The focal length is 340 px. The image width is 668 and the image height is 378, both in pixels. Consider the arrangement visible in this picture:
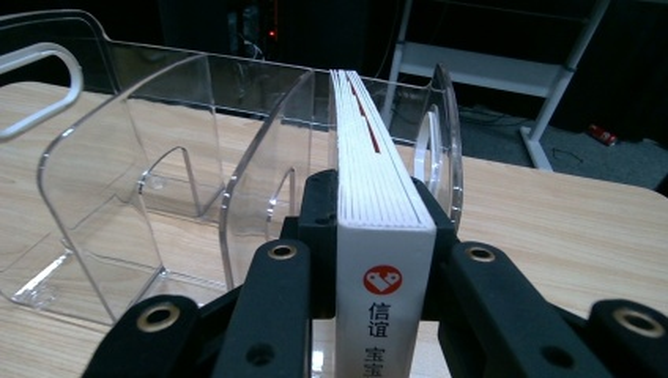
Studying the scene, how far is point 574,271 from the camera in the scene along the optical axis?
0.887 ft

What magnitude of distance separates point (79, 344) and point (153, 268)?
56 mm

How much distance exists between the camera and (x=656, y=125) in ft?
5.649

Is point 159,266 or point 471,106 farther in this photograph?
point 471,106

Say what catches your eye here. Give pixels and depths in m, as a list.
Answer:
- rack (158,181): 0.313 m

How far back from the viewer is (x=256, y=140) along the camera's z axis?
0.149 meters

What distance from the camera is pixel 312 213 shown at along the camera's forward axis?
0.084m

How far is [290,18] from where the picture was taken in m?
1.390

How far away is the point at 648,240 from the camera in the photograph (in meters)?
0.305

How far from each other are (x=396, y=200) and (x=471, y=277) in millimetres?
22

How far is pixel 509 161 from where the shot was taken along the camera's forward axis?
62.54 inches

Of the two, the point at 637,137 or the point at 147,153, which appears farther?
the point at 637,137

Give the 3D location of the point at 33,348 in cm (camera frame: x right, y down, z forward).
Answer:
(-17.4, 9.3, 19.7)

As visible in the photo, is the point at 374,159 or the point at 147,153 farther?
the point at 147,153

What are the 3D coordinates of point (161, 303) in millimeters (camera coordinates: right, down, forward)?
(-31, 20, 61)

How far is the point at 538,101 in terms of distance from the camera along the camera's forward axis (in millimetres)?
1765

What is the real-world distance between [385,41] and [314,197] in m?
1.697

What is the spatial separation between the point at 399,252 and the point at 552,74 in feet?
5.955
